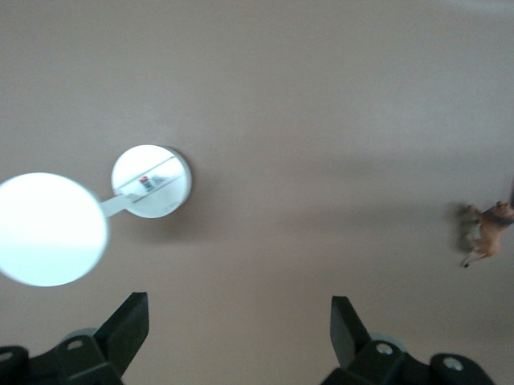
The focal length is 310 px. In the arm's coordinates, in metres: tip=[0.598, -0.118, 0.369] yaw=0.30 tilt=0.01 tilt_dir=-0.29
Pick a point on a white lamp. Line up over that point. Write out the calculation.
White lamp: at (54, 230)
Where the gripper would land: (251, 211)
Offset right in the image ≈ -0.195 m
Offset up in the image ≈ 0.016 m, ignoring height (the point only appears below the landing spot because of the viewpoint)
Image right, in the arm's axes = (cos(yaw), sin(yaw)) = (cos(0.30), sin(0.30)) = (0.955, 0.296)
Image up, in the arm's axes = (-sin(yaw), cos(yaw)) = (-0.296, 0.955)
Move = offset right × image right + offset up × image up = -0.195 × (0.955, 0.296) + 0.016 × (-0.296, 0.955) = (-0.191, -0.042) m
Target = tip + move = (0.598, -0.118) + (-0.191, -0.042) = (0.407, -0.160) m
Distance to move = √((-0.191)² + (-0.042)²) = 0.196 m
Lined up before the move (within 0.02 m)? 0.196 ≥ 0.02, so no
